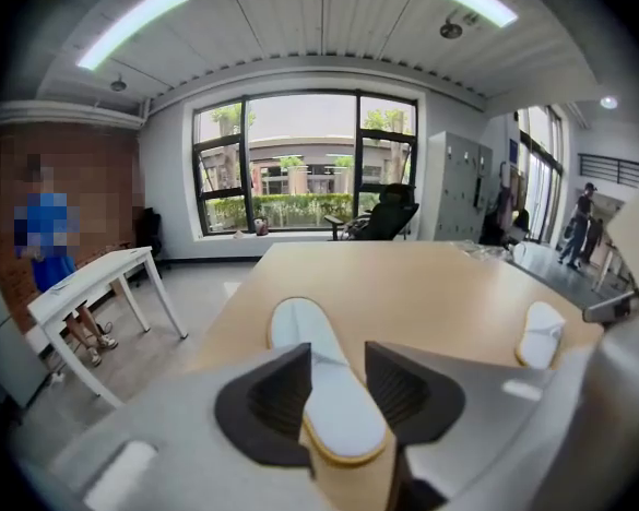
The estimated depth of the spot at pixel (193,244) from the camera is 231cm.
The estimated depth of the spot at pixel (258,230) from the camera is 235cm.
The estimated depth of the spot at pixel (281,173) from the camera is 233cm.
The estimated depth of the spot at pixel (311,242) from the camera is 72cm.
The estimated depth of the spot at pixel (364,159) from the camera is 219cm.
The estimated depth of the spot at pixel (381,300) from the camera is 32cm.
The camera sees the spot at pixel (316,226) at a depth of 266cm.
